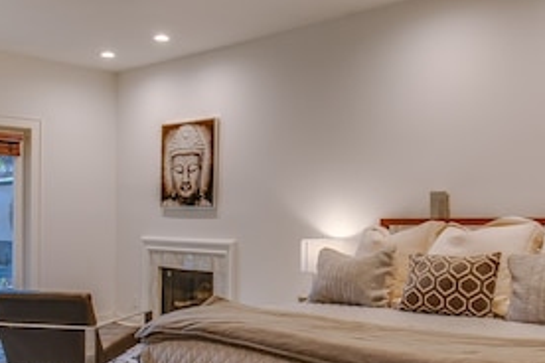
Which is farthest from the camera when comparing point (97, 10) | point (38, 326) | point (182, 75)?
point (182, 75)

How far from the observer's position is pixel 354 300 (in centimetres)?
369

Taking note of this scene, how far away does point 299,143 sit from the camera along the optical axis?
5360mm

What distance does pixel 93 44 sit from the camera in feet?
20.0

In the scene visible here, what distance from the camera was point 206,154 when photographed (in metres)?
6.14

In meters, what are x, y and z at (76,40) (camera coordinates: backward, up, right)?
(-5.97, 1.25, -1.75)

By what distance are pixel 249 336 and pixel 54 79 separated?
16.3ft

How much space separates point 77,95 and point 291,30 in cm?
268

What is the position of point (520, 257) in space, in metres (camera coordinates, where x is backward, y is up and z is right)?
(-3.10, -0.38, 1.24)

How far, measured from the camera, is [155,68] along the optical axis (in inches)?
268

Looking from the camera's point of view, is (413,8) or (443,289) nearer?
(443,289)

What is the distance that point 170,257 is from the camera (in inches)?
255

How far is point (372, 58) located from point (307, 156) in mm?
959

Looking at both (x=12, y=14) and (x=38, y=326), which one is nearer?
(x=38, y=326)

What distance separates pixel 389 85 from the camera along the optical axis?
4748mm

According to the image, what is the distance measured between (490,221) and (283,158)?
2.04 meters

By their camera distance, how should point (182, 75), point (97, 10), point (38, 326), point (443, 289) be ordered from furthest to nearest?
point (182, 75)
point (97, 10)
point (38, 326)
point (443, 289)

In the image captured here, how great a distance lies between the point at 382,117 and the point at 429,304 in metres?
1.82

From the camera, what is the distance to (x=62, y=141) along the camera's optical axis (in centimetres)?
681

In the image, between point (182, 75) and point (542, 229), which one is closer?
point (542, 229)

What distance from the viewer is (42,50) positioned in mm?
6342

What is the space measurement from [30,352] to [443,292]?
8.59 ft

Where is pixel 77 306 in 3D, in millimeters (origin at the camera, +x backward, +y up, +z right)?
(-3932, -773, -1178)
